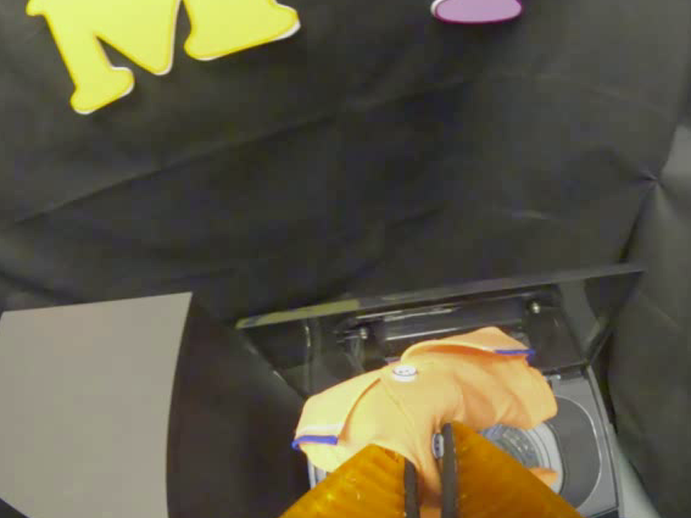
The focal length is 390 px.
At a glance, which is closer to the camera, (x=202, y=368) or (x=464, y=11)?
(x=202, y=368)

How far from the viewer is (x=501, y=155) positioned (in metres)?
0.652

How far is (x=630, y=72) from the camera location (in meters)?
0.431

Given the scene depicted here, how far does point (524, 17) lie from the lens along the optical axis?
420mm

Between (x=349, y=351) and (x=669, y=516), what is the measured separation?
1.092 meters

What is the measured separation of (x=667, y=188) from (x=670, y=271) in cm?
18.7

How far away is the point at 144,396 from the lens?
27.6 centimetres

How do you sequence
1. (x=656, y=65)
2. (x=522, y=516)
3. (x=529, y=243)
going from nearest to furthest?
(x=522, y=516) < (x=656, y=65) < (x=529, y=243)

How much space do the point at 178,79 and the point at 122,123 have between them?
4.92 inches

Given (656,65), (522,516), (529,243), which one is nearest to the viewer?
(522,516)

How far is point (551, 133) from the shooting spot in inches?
23.04

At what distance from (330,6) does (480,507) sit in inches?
21.66

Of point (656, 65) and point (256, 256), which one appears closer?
point (656, 65)

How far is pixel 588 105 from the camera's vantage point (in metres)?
0.511

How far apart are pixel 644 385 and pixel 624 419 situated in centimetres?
17.6

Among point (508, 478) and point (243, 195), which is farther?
point (243, 195)

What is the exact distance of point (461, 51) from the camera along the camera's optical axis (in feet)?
1.573

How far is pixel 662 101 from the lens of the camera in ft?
1.448

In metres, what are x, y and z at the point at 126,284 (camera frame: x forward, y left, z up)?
(0.824, 0.530, -0.060)

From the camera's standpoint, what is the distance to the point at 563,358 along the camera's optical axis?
15.54 inches

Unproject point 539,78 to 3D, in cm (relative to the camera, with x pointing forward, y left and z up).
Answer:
(51.0, -28.9, 34.0)

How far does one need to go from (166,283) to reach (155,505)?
0.706 metres

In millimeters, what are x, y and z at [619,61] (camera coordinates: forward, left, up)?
(425, -399, 370)
